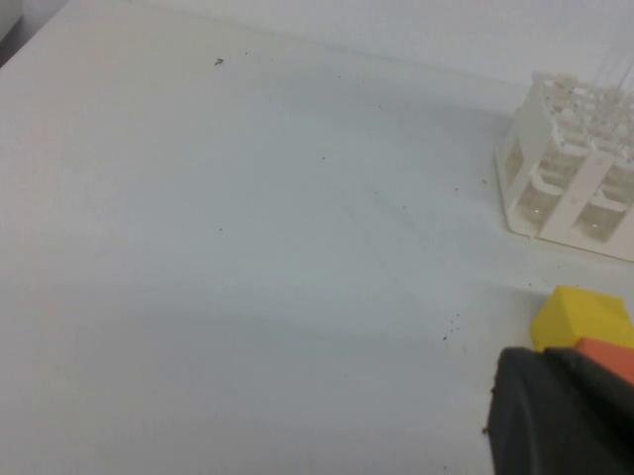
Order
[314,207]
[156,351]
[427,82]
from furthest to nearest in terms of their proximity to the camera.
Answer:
[427,82], [314,207], [156,351]

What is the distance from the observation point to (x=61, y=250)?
11.57 inches

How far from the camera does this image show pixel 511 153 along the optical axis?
409 millimetres

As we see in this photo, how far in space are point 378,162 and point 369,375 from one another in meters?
0.18

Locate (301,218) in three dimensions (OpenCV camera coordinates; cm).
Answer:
(-0.5, -1.6, 34.2)

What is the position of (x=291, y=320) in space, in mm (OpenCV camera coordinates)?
(-9, 35, 279)

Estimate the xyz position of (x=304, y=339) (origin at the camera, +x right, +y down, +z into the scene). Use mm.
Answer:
(-3, 43, 271)

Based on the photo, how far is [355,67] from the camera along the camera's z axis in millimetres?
524

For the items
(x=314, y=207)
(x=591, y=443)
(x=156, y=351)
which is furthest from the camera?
(x=314, y=207)

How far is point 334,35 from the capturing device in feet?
1.81

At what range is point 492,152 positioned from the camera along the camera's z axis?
17.48 inches

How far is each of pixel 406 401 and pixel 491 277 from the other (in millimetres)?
107

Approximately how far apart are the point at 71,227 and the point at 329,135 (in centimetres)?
19.1

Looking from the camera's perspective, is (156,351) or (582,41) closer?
(156,351)

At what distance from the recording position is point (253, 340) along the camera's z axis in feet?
0.87

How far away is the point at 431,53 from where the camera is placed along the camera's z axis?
0.55 metres

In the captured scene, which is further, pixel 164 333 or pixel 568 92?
pixel 568 92

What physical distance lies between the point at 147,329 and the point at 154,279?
32 millimetres

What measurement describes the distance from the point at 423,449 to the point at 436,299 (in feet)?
0.30

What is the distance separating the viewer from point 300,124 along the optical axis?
1.411 ft

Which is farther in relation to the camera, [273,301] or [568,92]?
[568,92]

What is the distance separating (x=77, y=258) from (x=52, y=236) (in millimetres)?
23

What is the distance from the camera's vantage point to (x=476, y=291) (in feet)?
1.04
